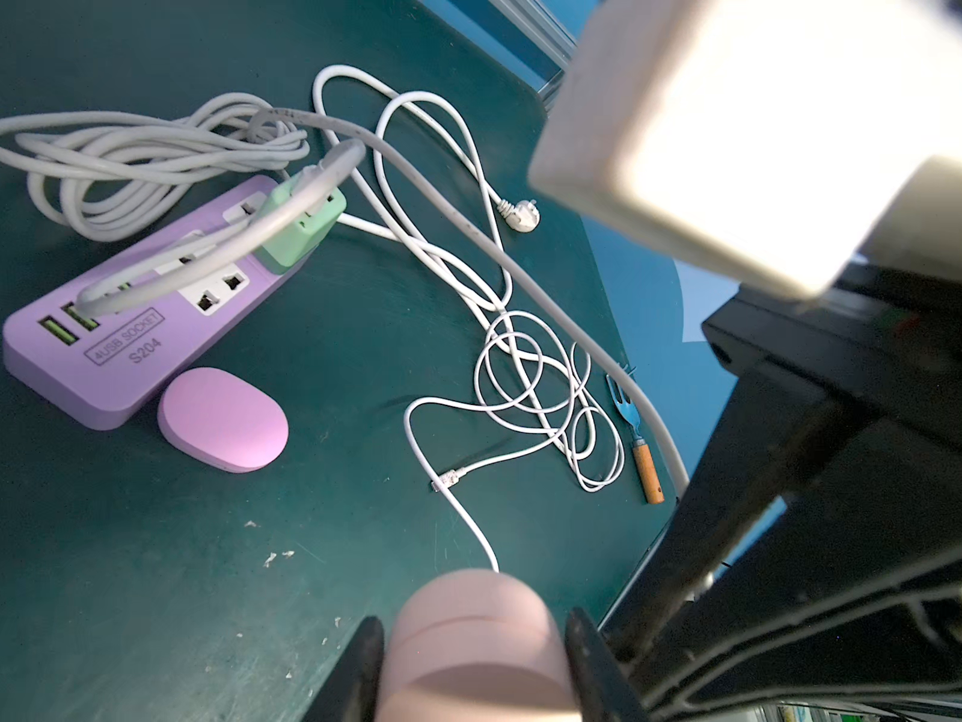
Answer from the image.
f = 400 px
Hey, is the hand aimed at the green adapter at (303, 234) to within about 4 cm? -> No.
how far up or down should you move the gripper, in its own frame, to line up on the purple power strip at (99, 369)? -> Go 0.022 m up.
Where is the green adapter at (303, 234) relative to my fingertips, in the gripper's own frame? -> It's 0.087 m left, 0.062 m up and 0.162 m forward in the gripper's frame.
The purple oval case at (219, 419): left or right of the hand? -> Left.
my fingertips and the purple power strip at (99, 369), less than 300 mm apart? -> Yes.
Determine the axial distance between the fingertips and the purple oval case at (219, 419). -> Close to 0.109 m.
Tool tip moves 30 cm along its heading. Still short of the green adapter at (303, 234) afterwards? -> No.
